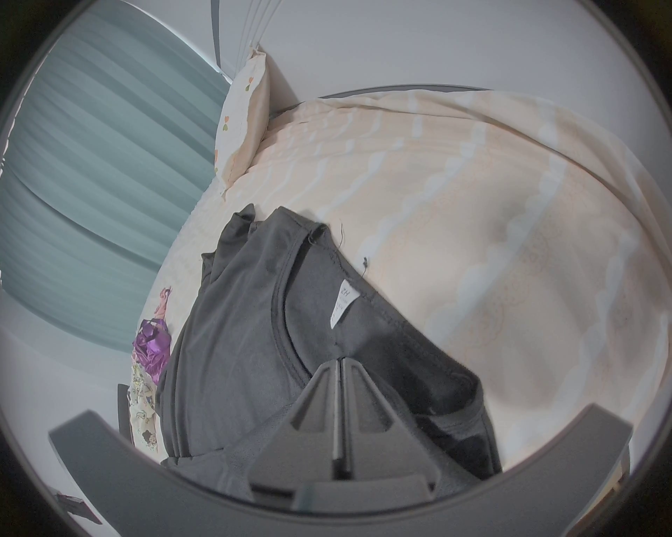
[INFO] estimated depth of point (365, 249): 143mm
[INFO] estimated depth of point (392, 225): 138mm
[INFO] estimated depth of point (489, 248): 91mm
